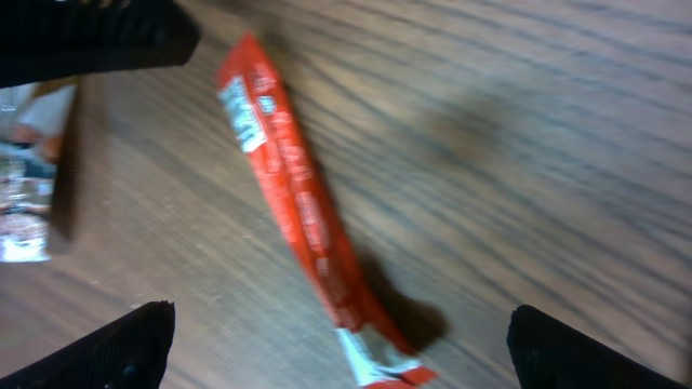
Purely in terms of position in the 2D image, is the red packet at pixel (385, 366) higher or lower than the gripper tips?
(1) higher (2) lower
2

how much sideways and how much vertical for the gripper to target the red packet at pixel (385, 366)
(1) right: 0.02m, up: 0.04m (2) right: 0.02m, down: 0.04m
2

